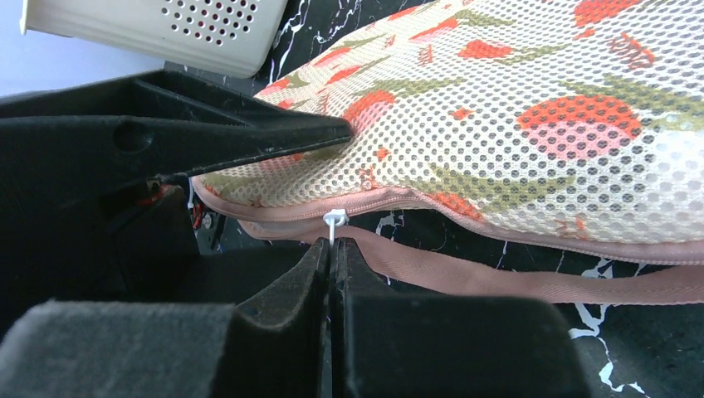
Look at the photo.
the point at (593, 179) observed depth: 9.8 cm
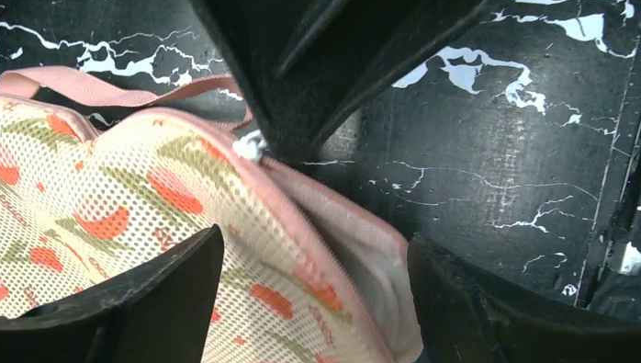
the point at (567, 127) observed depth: 20.4 cm
